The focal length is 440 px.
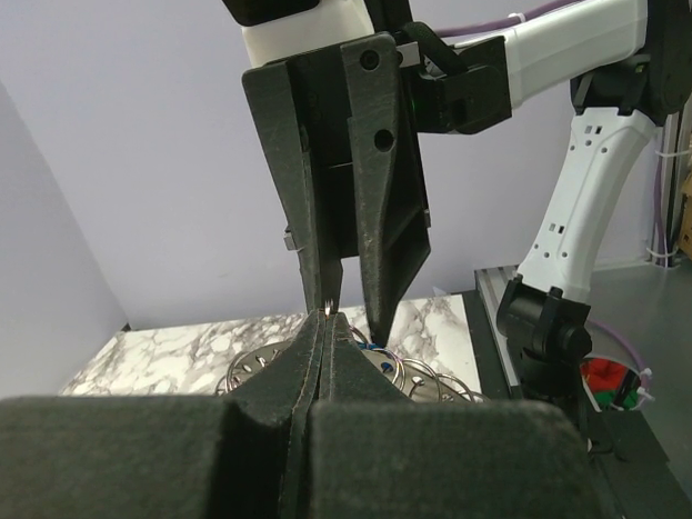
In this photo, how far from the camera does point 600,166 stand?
0.418 meters

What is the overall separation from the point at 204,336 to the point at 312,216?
0.710 m

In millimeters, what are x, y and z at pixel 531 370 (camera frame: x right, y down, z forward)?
(216, 129, 501)

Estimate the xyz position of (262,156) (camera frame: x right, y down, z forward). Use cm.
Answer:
(-14.3, -17.7, 74.8)

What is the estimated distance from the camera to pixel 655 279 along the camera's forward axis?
68.0cm

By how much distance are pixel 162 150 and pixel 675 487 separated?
83.2 centimetres

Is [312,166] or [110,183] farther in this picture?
[110,183]

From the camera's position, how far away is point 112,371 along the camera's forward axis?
2.541ft

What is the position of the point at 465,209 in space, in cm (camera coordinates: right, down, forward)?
(20.8, -8.6, 75.5)

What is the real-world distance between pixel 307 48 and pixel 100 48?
2.216 ft

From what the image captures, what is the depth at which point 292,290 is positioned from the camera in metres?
0.866

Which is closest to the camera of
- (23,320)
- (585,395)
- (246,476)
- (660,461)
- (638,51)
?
(246,476)

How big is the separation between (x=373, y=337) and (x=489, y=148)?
62.2 cm

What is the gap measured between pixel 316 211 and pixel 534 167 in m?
0.630

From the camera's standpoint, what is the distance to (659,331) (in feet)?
1.894

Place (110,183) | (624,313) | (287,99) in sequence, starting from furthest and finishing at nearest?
1. (110,183)
2. (624,313)
3. (287,99)

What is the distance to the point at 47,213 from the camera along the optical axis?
2.579 feet

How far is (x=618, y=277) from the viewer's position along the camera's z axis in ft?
2.321

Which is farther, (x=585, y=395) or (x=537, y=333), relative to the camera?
(x=585, y=395)

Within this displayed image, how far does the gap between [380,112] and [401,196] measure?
1.58 inches

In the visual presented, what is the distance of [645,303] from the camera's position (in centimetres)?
63.4

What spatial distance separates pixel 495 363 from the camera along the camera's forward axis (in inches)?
23.49

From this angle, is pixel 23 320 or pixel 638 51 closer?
pixel 638 51
